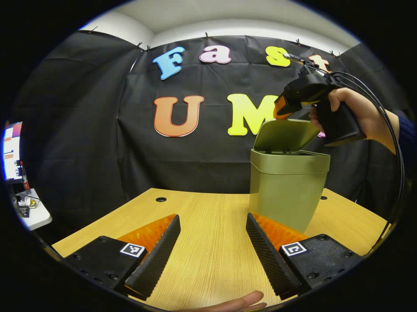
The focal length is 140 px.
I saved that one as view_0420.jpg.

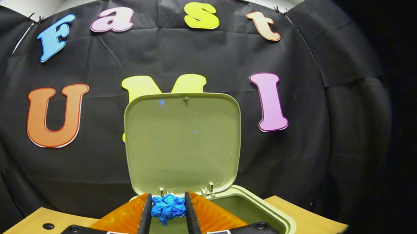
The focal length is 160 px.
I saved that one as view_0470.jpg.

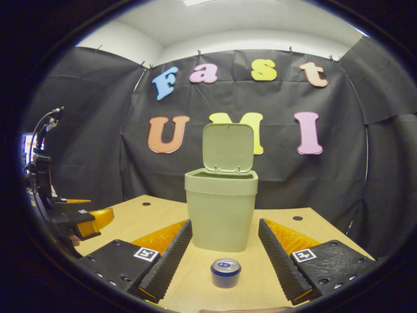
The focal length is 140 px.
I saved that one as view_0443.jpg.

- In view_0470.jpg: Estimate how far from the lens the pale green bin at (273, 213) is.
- 5.9 inches.
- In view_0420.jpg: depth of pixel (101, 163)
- 24.6 inches.
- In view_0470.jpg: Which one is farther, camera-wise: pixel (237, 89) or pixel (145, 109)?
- Pixel (237, 89).
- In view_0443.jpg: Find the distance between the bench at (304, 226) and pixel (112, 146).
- 54.9 inches.
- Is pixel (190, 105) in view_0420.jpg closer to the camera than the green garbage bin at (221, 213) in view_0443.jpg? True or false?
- False.
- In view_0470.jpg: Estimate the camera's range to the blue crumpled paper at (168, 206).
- 4.4 inches.
